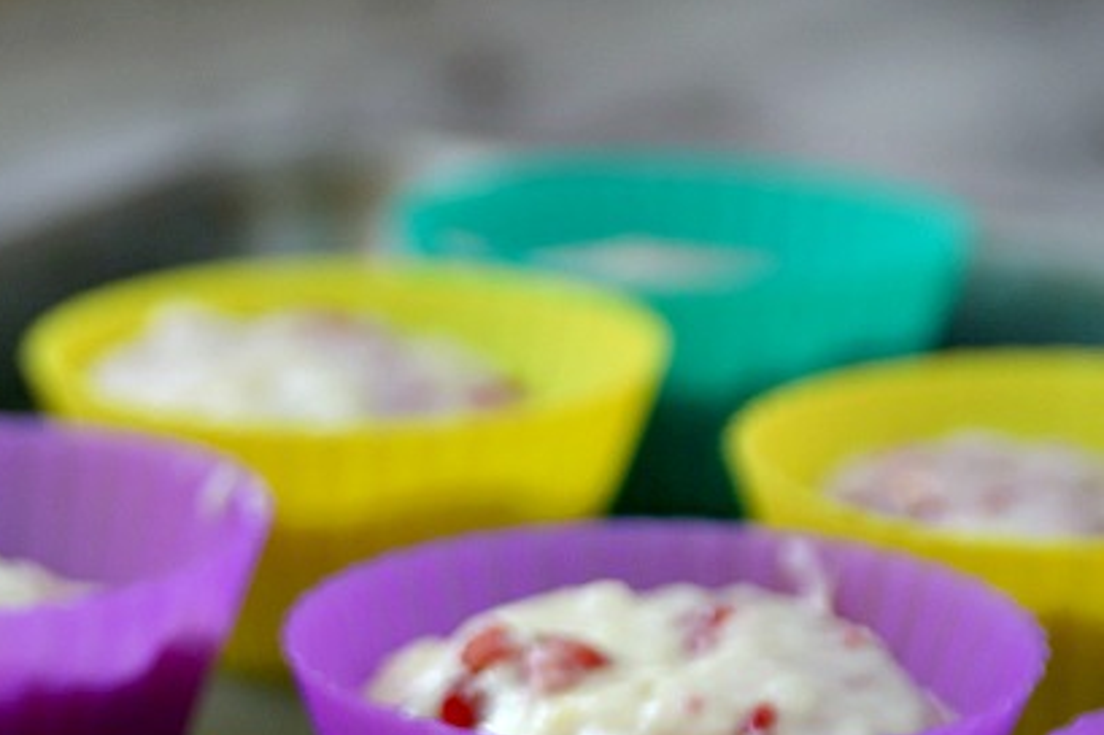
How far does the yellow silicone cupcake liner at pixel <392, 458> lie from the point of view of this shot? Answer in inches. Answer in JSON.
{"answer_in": 21.0}

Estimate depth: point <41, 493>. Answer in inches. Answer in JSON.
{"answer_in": 21.0}

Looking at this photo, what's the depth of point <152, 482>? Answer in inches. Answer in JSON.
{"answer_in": 20.8}

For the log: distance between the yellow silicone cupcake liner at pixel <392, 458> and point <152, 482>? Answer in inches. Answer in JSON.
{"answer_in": 1.0}

